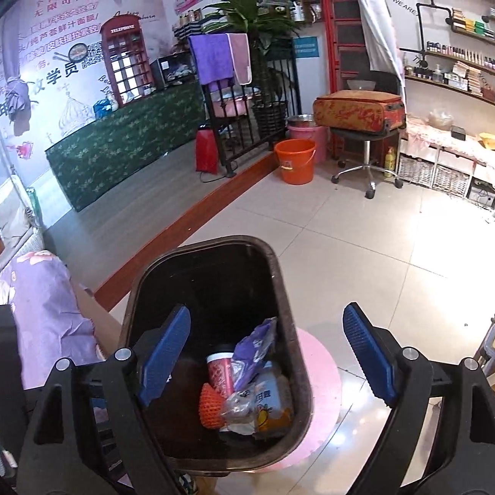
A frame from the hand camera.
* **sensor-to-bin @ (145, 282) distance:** 0.309 m
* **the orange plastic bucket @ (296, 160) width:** 0.246 m
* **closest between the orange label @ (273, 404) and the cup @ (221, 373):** the orange label
